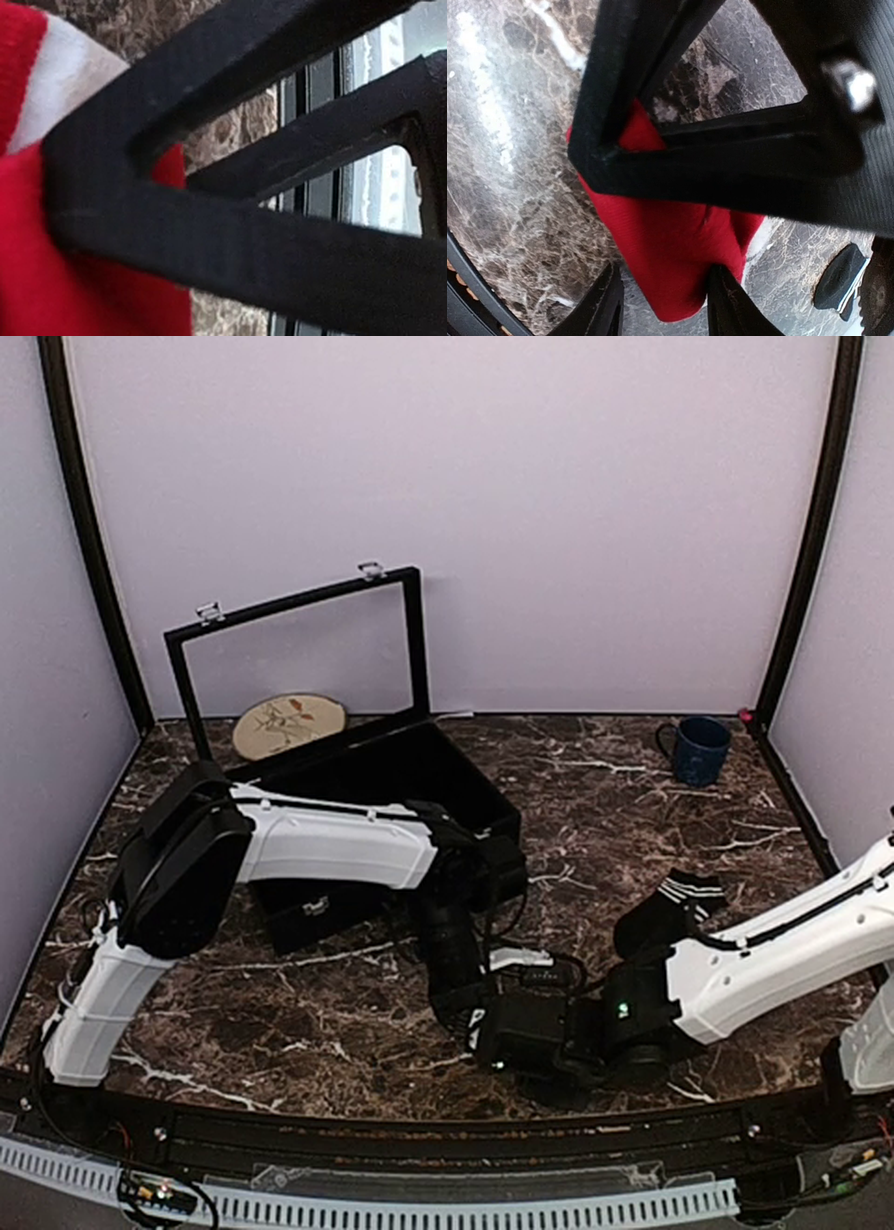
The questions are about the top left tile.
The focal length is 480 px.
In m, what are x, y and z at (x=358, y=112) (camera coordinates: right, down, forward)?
(0.029, -0.012, 0.100)

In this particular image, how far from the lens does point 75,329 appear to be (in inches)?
2.40

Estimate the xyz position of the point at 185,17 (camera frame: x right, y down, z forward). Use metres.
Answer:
(-0.008, -0.036, 0.112)

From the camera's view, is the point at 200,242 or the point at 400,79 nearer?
the point at 200,242

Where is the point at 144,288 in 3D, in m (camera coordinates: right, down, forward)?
(-0.012, 0.019, 0.073)

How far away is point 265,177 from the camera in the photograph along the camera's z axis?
0.101 m

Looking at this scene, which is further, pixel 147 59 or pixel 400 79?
pixel 400 79

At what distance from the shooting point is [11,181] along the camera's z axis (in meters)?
0.058

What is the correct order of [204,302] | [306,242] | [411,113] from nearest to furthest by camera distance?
[306,242], [411,113], [204,302]

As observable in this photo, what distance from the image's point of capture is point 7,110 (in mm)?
65

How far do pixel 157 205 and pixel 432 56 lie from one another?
7.6 cm

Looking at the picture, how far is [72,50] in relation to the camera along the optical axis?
0.242 ft

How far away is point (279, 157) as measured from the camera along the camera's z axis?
101 mm

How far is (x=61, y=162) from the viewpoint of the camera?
0.205 ft

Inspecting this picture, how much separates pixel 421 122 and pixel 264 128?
0.176 feet

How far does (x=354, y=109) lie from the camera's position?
0.329ft

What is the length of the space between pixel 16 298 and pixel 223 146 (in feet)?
0.250

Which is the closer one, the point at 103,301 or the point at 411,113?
the point at 103,301

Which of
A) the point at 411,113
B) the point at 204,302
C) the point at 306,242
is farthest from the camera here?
the point at 204,302

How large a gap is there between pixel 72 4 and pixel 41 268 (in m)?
0.053

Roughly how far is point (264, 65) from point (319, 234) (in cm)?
2.1

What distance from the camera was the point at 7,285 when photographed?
5.7cm

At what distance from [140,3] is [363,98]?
0.169ft
